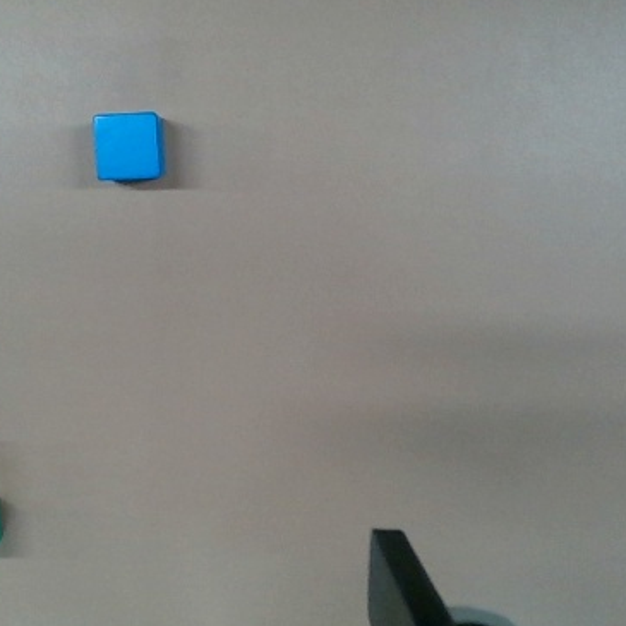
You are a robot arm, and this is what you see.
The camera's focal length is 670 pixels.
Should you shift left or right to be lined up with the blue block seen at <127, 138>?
left
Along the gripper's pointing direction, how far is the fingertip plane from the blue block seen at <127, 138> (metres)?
roughly 0.364 metres
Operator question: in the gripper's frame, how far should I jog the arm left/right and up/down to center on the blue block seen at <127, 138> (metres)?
left 0.061 metres, then up 0.146 metres
